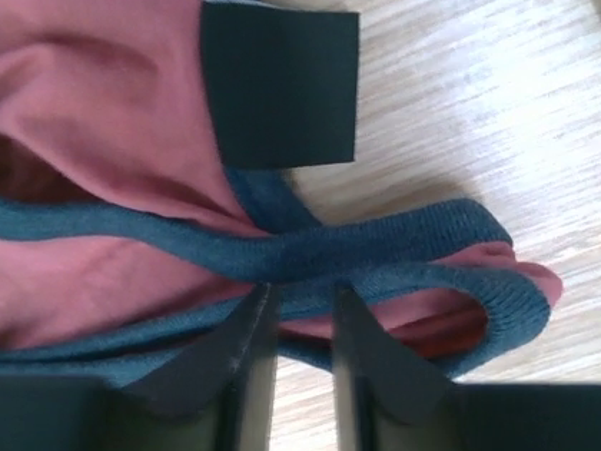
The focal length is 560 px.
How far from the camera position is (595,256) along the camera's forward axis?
17.2 cm

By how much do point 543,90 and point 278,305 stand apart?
3.69 inches

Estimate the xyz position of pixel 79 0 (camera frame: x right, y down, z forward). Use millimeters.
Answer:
(-58, -59, 148)

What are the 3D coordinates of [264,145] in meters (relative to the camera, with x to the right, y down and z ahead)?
(-0.009, -0.020, 0.142)

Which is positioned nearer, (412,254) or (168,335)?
(412,254)

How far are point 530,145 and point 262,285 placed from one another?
0.086 m

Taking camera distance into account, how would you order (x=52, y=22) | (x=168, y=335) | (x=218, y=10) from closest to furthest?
(x=218, y=10) → (x=52, y=22) → (x=168, y=335)

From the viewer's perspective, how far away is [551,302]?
0.139 m

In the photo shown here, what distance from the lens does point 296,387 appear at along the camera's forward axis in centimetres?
19.8

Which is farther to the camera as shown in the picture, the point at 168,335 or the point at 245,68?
the point at 168,335

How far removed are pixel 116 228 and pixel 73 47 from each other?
0.050m

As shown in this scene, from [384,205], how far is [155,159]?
6.8 cm

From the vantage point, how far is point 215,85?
134 millimetres

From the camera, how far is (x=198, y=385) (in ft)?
0.273

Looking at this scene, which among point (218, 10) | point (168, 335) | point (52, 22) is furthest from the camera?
point (168, 335)

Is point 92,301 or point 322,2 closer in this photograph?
point 322,2

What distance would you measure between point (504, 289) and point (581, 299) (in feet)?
0.211

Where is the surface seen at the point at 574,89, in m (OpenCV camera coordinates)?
(0.075, -0.037, 0.152)

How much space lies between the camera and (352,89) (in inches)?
5.77

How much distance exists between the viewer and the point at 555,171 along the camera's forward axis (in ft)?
0.529

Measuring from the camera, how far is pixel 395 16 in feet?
0.481

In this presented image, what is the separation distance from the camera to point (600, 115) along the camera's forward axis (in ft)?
0.506

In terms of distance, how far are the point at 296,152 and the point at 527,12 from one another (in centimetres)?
7.0
